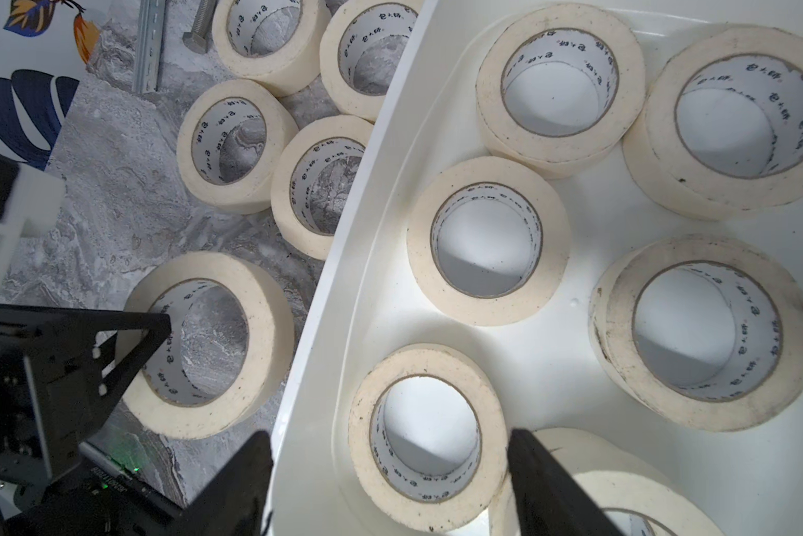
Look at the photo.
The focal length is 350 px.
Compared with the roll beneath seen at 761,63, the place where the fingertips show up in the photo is lower.
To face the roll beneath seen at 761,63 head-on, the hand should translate 9.9 in to the right and 3.5 in up.
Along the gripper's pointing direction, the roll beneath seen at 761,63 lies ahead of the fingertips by 8.2 in.
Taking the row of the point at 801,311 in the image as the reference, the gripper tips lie below it.
